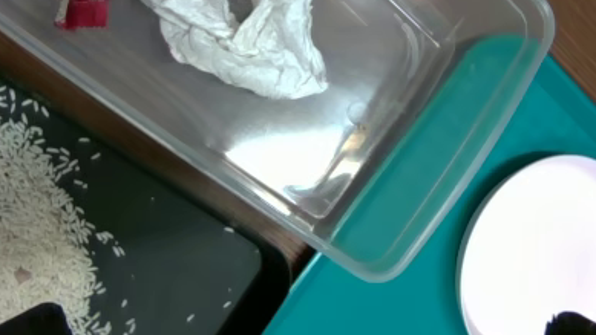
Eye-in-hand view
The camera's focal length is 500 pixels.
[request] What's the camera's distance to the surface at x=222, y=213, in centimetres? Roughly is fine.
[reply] Relative to the camera, the surface at x=222, y=213 sits at a depth of 33 centimetres.
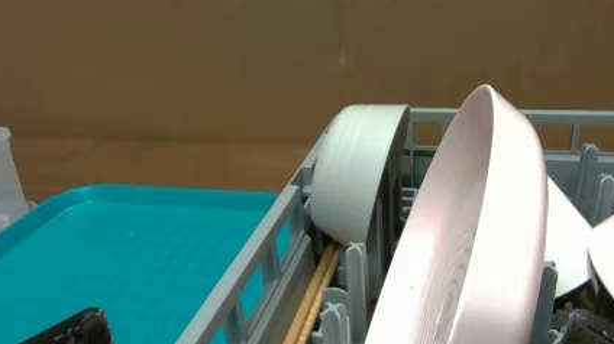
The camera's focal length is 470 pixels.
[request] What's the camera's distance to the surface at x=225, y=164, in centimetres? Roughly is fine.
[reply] Relative to the camera, the surface at x=225, y=164 sits at a depth of 63 centimetres.
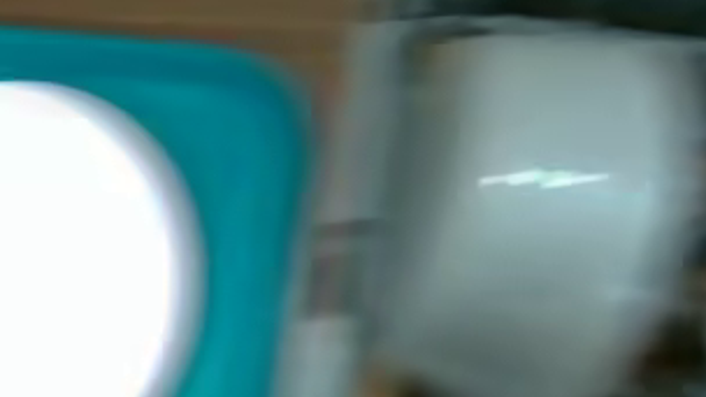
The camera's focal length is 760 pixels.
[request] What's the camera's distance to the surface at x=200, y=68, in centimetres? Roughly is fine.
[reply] Relative to the camera, the surface at x=200, y=68 sits at a depth of 34 centimetres.
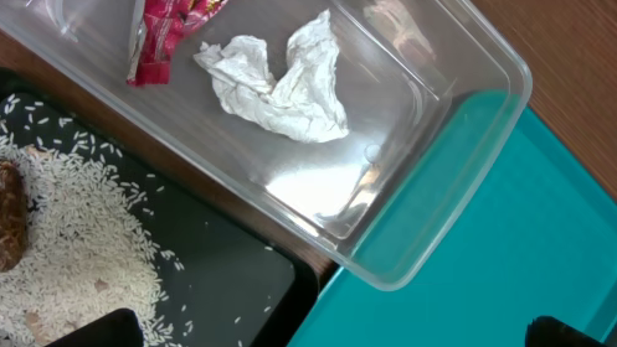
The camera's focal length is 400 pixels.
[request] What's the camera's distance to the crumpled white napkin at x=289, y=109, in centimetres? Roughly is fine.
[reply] Relative to the camera, the crumpled white napkin at x=289, y=109 sits at a depth of 30 centimetres.
